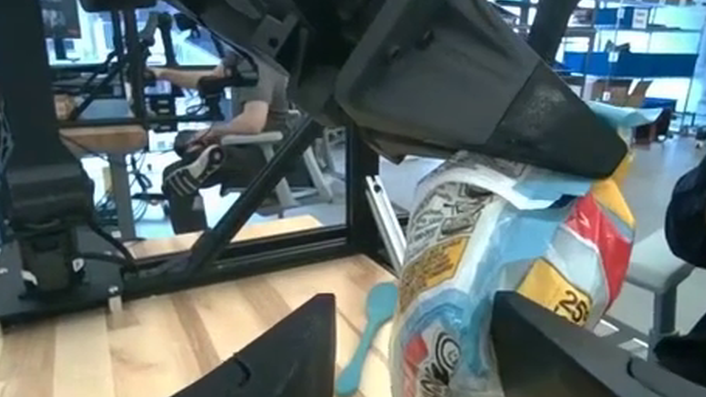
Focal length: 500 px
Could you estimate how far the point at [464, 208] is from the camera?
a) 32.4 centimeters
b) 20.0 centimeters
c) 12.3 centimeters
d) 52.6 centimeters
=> c
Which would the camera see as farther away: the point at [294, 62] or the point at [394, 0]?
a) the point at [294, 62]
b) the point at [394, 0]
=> a
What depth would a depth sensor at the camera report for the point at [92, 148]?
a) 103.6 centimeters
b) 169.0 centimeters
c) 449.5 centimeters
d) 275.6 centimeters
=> b
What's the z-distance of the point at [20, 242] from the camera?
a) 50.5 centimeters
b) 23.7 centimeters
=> a
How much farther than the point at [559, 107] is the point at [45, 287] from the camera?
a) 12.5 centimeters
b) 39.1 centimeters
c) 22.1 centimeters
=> b
